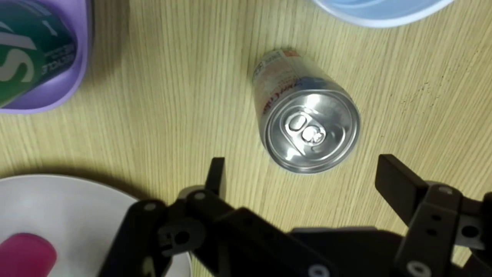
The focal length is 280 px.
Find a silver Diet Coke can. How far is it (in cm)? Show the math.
Position in the image: (308, 122)
Endpoints: (266, 150), (329, 78)
Apparent size = √((329 - 266)² + (150 - 78)²) = 96 px
Physical size ≈ 5.3 cm
Distance from the camera = focal length · physical size / apparent size = 280 · 5.3 / 96 = 15.5 cm
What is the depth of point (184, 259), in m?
0.330
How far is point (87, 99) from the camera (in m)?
0.250
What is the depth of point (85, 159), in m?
0.277
